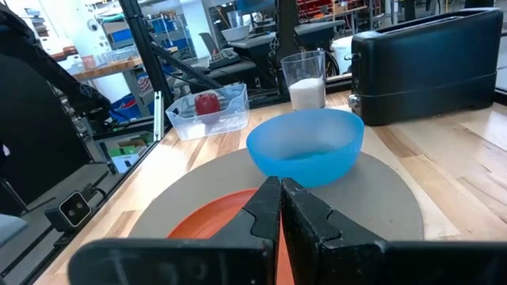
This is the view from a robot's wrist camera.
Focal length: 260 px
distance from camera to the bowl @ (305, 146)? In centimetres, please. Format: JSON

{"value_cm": 45.8}

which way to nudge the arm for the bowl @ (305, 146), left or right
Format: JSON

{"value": "right"}

